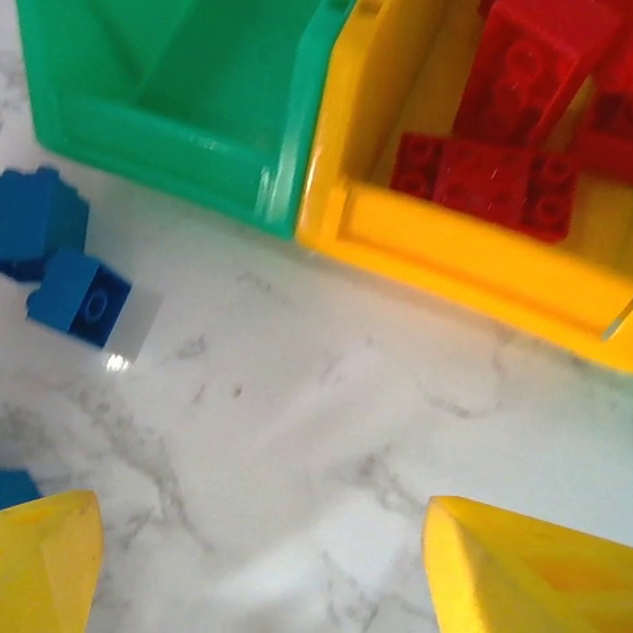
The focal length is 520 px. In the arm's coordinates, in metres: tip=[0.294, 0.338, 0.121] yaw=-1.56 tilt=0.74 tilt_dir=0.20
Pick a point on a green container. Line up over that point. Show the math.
Green container: at (190, 98)
Spot straight below the gripper: (312, 499)
Offset right in the picture ≈ -0.052 m
Offset up in the picture ≈ 0.180 m
Picture right, in the arm's axes = (cos(yaw), sin(yaw)) = (cos(-1.56), sin(-1.56)) = (0.011, -1.000)
Picture up, in the arm's axes = (-sin(yaw), cos(yaw)) = (1.000, 0.011)
Move = offset right × picture right + offset up × picture up = -0.052 × (0.011, -1.000) + 0.180 × (1.000, 0.011) = (0.179, 0.054) m
Goal = tip + move = (0.294, 0.338) + (0.179, 0.054) = (0.473, 0.392) m
Distance to move = √(0.179² + 0.054²) = 0.187 m
Lined up to begin with (within 0.02 m)? 0.187 ≥ 0.02, so no
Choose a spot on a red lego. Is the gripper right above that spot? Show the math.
Red lego: at (540, 49)
Spot straight below the gripper: (312, 499)
Offset right in the picture ≈ 0.078 m
Offset up in the picture ≈ 0.133 m
Picture right, in the arm's axes = (cos(yaw), sin(yaw)) = (cos(-1.56), sin(-1.56)) = (0.011, -1.000)
Picture up, in the arm's axes = (-sin(yaw), cos(yaw)) = (1.000, 0.011)
Move = offset right × picture right + offset up × picture up = 0.078 × (0.011, -1.000) + 0.133 × (1.000, 0.011) = (0.134, -0.077) m
Goal = tip + move = (0.294, 0.338) + (0.134, -0.077) = (0.428, 0.261) m
Distance to move = √(0.134² + (-0.077)²) = 0.155 m
Lined up (within 0.02 m)? 0.155 ≥ 0.02, so no
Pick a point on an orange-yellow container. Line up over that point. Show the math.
Orange-yellow container: at (598, 293)
Spot straight below the gripper: (312, 499)
Offset right in the picture ≈ 0.090 m
Offset up in the picture ≈ 0.060 m
Picture right, in the arm's axes = (cos(yaw), sin(yaw)) = (cos(-1.56), sin(-1.56)) = (0.011, -1.000)
Picture up, in the arm's axes = (-sin(yaw), cos(yaw)) = (1.000, 0.011)
Move = offset right × picture right + offset up × picture up = 0.090 × (0.011, -1.000) + 0.060 × (1.000, 0.011) = (0.061, -0.089) m
Goal = tip + move = (0.294, 0.338) + (0.061, -0.089) = (0.355, 0.249) m
Distance to move = √(0.061² + (-0.089)²) = 0.108 m
Lined up to begin with (within 0.02 m)? 0.108 ≥ 0.02, so no
